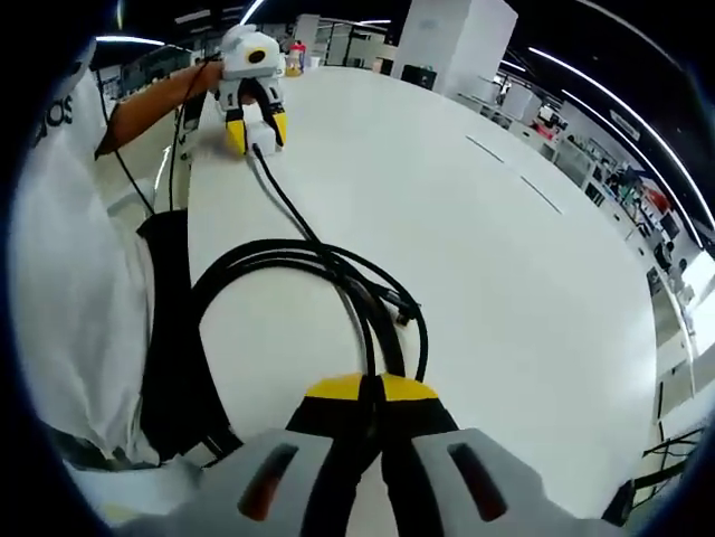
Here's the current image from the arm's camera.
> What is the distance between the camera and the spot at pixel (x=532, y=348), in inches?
6.3 in.
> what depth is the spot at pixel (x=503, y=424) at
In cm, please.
11.9 cm.
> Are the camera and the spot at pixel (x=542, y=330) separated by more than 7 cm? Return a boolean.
True
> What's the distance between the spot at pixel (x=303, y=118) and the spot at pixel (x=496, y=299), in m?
0.427 m.
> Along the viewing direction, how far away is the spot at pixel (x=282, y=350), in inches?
5.0 in.
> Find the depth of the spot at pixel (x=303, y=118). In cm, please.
35.8 cm.
